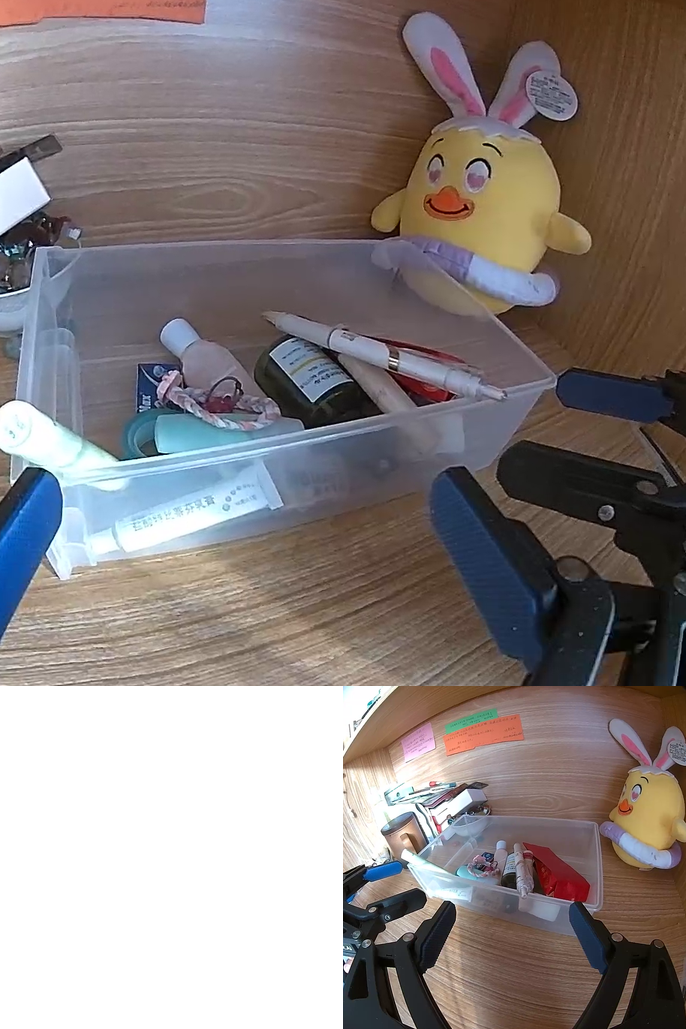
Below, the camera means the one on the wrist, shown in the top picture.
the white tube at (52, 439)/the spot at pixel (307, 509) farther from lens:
the spot at pixel (307, 509)
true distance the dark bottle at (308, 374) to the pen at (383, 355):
42 mm
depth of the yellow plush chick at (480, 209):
349 mm
